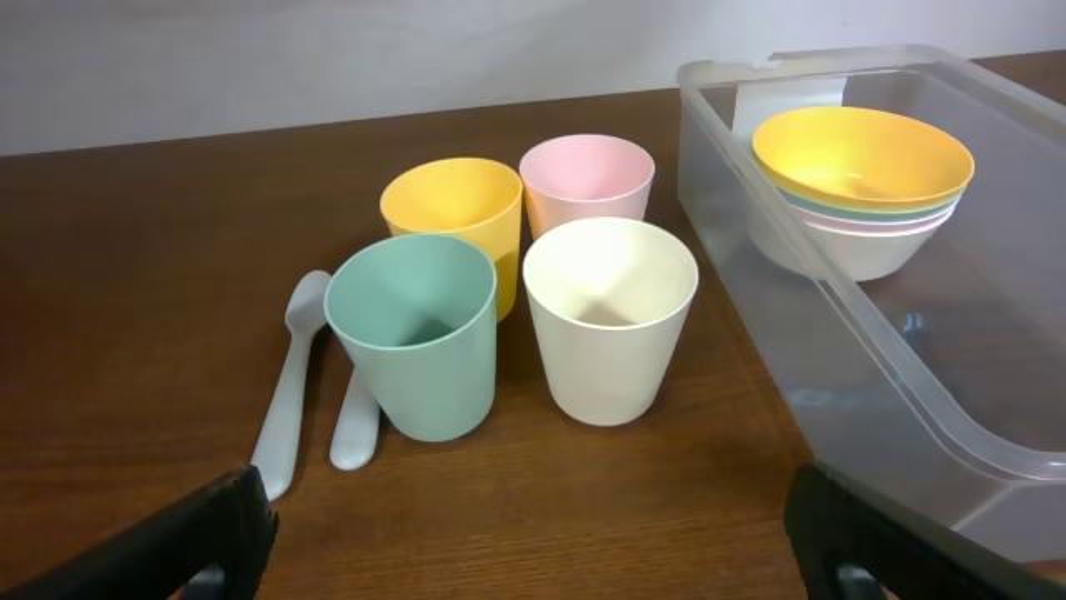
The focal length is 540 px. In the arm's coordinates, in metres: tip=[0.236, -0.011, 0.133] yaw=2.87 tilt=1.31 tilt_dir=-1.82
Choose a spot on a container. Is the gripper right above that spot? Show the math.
Container: at (866, 357)
Spot straight below the gripper: below the image
Offset right in the image: about 0.119 m
Offset up in the image: about 0.085 m
Image right, in the arm's axes = (cos(yaw), sin(yaw)) = (cos(2.87), sin(2.87)) = (-0.963, 0.268)
Image up, in the arm's axes = (-sin(yaw), cos(yaw)) = (-0.268, -0.963)
Move = offset right * image right + offset up * image up = 0.119 * (-0.963, 0.268) + 0.085 * (-0.268, -0.963) = (-0.137, -0.050) m
Goal = tip + move = (0.236, -0.011) + (-0.137, -0.050) = (0.099, -0.061) m
Length of the move = sqrt((-0.137)^2 + (-0.050)^2) = 0.146 m
Lined up (within 0.02 m)? 0.146 >= 0.02, so no
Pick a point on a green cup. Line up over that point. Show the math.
Green cup: at (412, 325)
Spot straight below the gripper: below the image
Offset right in the image: about -0.072 m
Offset up in the image: about 0.162 m
Image right, in the arm's axes = (cos(yaw), sin(yaw)) = (cos(2.87), sin(2.87)) = (-0.963, 0.268)
Image up, in the arm's axes = (-sin(yaw), cos(yaw)) = (-0.268, -0.963)
Move = offset right * image right + offset up * image up = -0.072 * (-0.963, 0.268) + 0.162 * (-0.268, -0.963) = (0.026, -0.175) m
Goal = tip + move = (0.236, -0.011) + (0.026, -0.175) = (0.262, -0.186) m
Length of the move = sqrt(0.026^2 + (-0.175)^2) = 0.177 m
Lined up before the move (within 0.02 m)? 0.177 >= 0.02, so no
